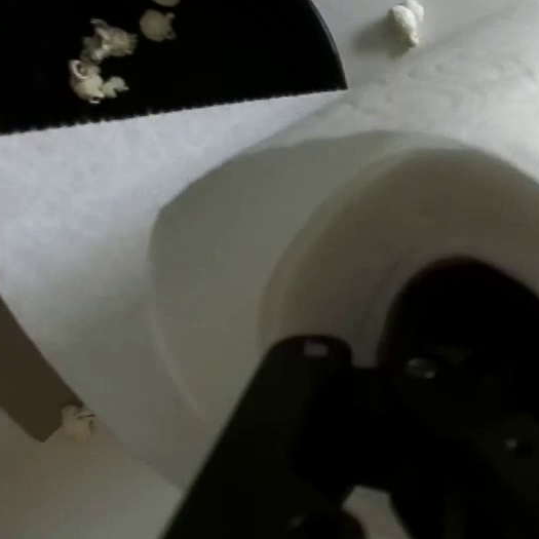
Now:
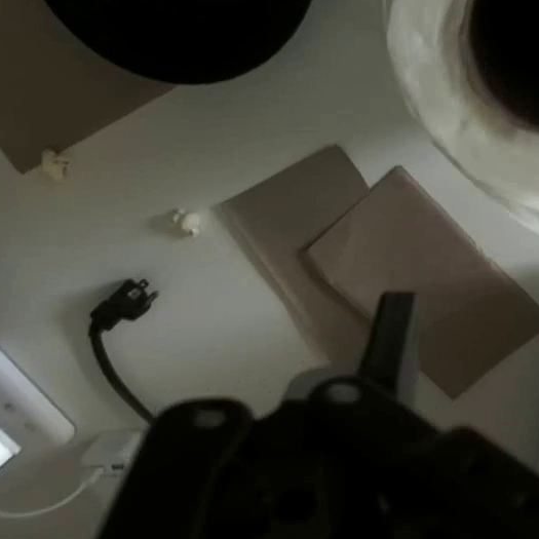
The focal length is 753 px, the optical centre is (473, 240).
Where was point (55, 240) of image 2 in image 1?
[93, 510]
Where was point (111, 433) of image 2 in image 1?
out of view
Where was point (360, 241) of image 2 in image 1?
hidden
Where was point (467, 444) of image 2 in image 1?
on the gripper
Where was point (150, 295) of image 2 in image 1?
out of view
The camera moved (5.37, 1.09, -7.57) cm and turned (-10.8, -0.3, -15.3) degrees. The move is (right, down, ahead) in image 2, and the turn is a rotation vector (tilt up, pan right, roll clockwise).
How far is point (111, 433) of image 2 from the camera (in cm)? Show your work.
Same point in image 1: out of view, so can't triangulate
Estimated depth ≈ 64.4 cm
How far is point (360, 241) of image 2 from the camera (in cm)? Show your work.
Same point in image 1: hidden, so can't triangulate
Estimated depth ≈ 54.3 cm
